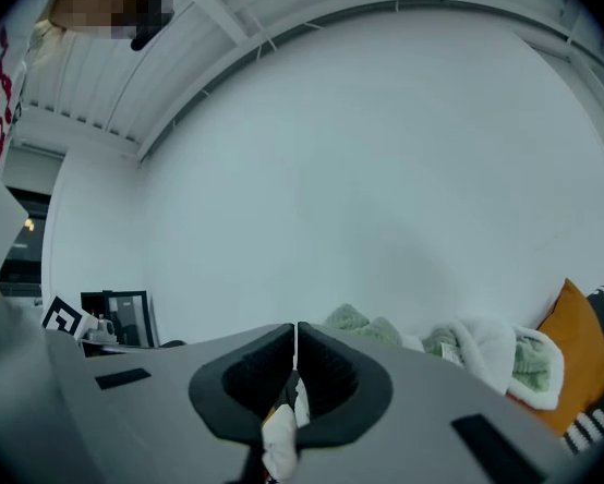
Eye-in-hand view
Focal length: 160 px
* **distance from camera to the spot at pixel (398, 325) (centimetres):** 44.5
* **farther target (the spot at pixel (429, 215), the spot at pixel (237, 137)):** spot at pixel (237, 137)
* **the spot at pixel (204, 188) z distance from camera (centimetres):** 87.9
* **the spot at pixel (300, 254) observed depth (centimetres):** 59.9
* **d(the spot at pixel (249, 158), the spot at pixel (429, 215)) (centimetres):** 80.9
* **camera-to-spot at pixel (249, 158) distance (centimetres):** 75.1
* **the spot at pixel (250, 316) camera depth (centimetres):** 67.0
